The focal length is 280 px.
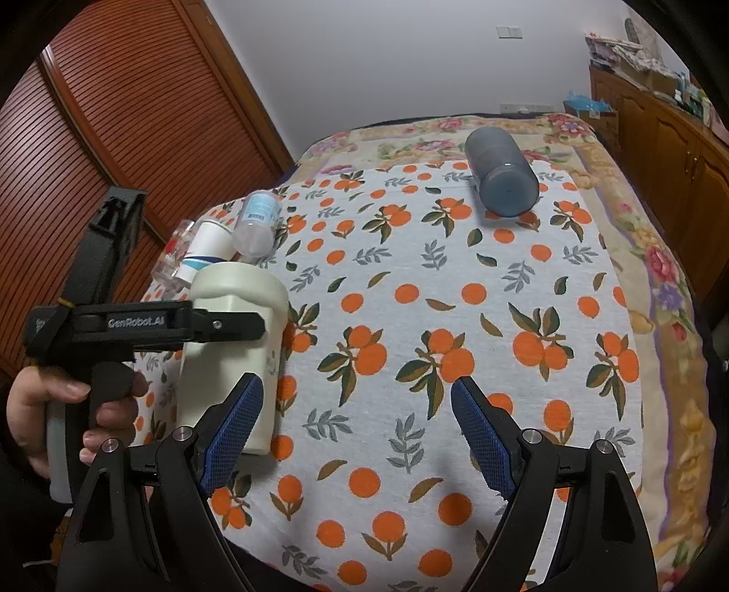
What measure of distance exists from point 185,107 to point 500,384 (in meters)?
1.287

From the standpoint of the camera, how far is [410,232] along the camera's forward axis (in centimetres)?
27.8

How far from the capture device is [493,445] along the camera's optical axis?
7.3cm

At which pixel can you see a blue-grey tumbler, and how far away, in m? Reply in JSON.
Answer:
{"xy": [501, 178], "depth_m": 0.212}

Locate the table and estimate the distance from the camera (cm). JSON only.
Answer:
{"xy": [456, 319], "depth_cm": 20.4}

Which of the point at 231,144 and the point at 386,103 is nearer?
the point at 231,144

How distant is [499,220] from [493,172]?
0.174 ft

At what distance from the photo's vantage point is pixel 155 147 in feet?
2.263

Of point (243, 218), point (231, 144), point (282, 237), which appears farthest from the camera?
point (231, 144)

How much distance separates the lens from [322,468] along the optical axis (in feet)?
0.553

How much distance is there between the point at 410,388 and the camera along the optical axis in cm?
18.5

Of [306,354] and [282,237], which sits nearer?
[306,354]

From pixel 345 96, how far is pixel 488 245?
6.927 feet

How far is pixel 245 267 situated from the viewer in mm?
196

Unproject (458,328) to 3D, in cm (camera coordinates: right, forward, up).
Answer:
(7.5, 19.9, -2.0)

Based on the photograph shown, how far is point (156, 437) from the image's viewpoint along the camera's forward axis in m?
0.225

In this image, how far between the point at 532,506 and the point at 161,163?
45.19 inches

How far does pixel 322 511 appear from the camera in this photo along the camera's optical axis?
0.489 feet

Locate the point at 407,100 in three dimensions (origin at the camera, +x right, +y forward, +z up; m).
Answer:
(0.366, 1.634, 1.466)
